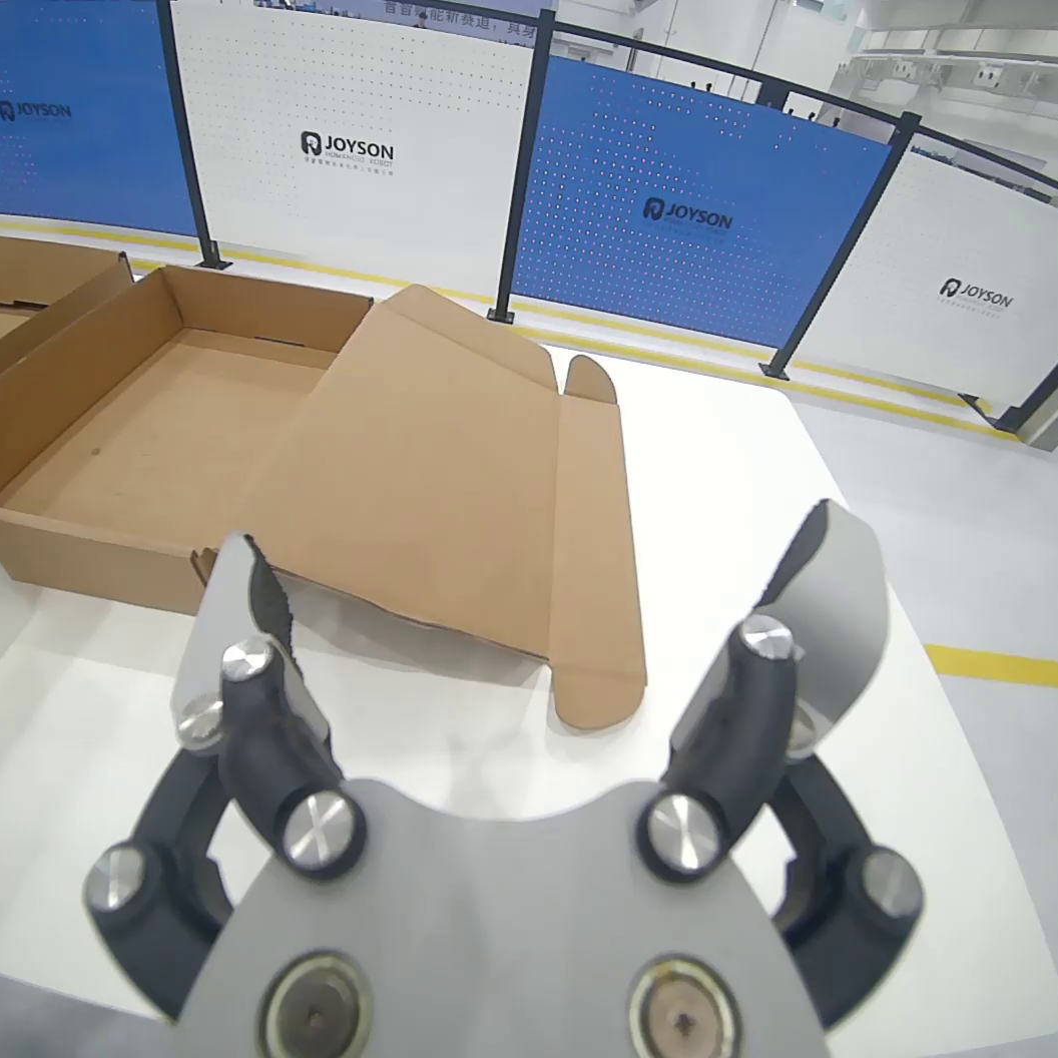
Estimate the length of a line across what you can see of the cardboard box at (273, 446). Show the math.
Real span ≈ 48.2 cm
Edges: (3, 375), (631, 542)
Span in pixels = sqrt((631 - 3)^2 + (542 - 375)^2) = 650 px
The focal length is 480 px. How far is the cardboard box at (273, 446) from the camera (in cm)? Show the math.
Depth = focal length * real span / span in pixels = 480 * 48.2 / 650 = 35.6 cm
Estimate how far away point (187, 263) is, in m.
2.31
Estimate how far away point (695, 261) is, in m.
2.21
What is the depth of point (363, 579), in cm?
26.4
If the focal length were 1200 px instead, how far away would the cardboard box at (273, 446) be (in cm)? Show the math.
Depth = focal length * real span / span in pixels = 1200 * 48.2 / 650 = 89.0 cm
